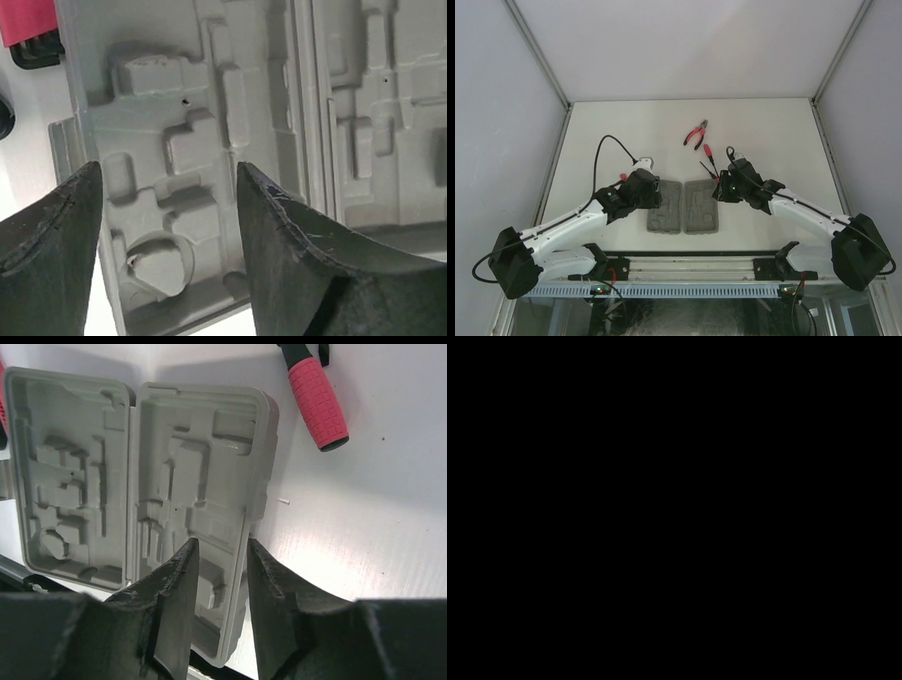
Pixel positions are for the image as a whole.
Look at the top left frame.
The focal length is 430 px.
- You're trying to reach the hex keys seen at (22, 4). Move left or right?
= left
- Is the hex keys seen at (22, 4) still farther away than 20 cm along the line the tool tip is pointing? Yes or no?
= no
